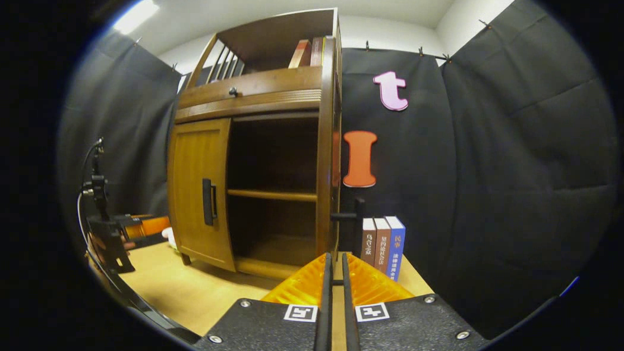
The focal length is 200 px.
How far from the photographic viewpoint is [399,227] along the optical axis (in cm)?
46.3

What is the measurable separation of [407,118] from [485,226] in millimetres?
751

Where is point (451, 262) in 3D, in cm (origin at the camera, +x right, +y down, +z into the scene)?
(75.9, 58.0, 74.7)

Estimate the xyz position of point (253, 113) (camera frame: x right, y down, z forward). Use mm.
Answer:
(-163, -185, 476)

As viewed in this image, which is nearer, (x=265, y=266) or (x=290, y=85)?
(x=290, y=85)

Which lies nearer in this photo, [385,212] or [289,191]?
[289,191]

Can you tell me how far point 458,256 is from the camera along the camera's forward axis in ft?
2.341

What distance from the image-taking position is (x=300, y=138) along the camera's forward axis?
2.569 ft

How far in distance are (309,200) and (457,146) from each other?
906 millimetres

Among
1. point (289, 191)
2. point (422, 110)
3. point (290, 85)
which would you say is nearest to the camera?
point (290, 85)

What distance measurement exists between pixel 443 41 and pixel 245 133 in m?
1.933

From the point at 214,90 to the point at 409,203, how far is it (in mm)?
1004

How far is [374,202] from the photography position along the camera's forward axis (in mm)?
904

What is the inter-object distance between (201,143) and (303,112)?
33.1 cm

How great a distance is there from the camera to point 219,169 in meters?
0.496

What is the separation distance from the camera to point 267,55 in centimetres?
76.6

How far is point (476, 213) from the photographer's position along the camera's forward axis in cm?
65.0

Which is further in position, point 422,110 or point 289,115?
point 422,110

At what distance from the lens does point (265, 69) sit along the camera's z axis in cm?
82.6

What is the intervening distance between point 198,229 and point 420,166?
1009 millimetres

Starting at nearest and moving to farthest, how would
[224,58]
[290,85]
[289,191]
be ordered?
[290,85] < [289,191] < [224,58]

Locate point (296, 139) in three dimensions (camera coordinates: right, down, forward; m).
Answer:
(-0.066, -0.170, 0.787)

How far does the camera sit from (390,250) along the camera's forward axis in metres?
0.471
